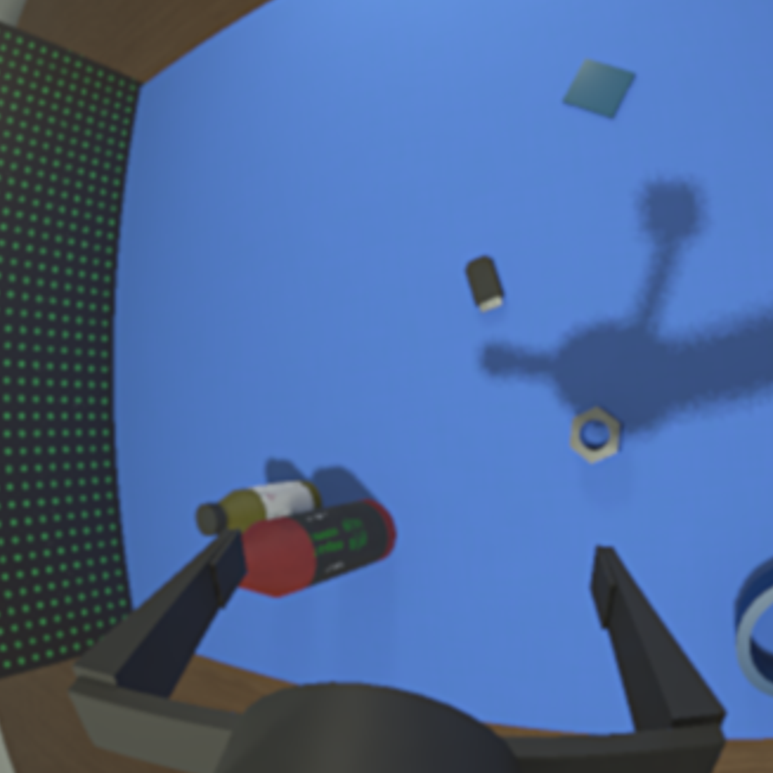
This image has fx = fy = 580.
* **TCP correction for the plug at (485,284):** Right by 2.6 cm and up by 5.5 cm
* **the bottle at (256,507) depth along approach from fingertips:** 29.3 cm
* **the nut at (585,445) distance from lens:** 44.8 cm
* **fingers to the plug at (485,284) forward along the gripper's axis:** 35.1 cm
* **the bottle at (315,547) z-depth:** 42.9 cm
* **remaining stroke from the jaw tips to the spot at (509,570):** 27.8 cm
